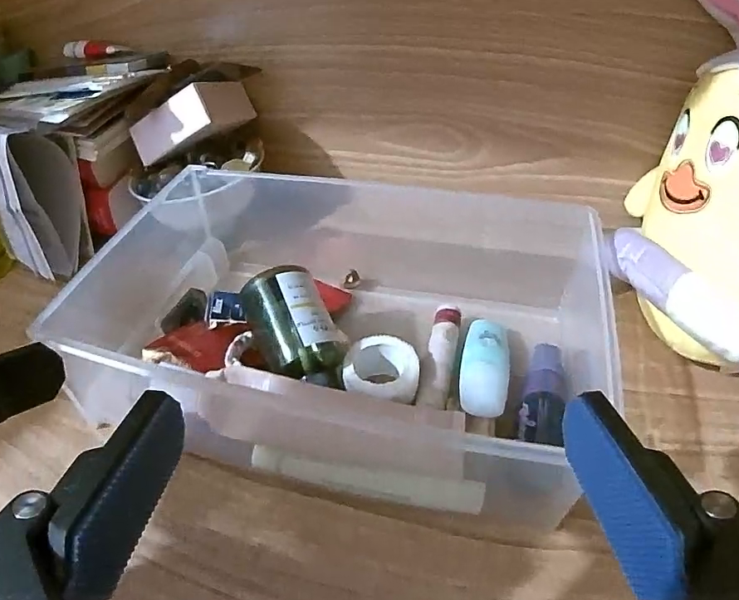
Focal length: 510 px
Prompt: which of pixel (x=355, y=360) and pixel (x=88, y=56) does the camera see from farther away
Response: pixel (x=88, y=56)

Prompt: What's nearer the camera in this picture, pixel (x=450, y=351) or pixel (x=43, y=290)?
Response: pixel (x=450, y=351)

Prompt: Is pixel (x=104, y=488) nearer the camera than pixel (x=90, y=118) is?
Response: yes

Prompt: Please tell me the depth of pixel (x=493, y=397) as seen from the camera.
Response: 237mm

